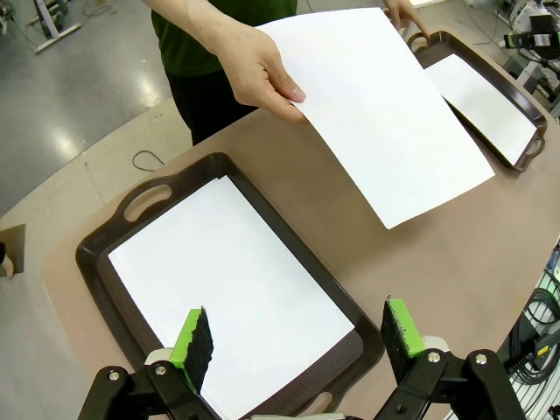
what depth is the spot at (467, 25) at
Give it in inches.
85.4 inches.
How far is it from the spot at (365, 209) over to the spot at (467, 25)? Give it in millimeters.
2890 millimeters.
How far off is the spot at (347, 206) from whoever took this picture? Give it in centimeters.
48.7 centimeters.
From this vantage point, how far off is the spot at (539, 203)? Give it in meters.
0.511 meters.
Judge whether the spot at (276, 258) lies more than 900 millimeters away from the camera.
Nope.
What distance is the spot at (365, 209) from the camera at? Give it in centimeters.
48.5 centimeters.
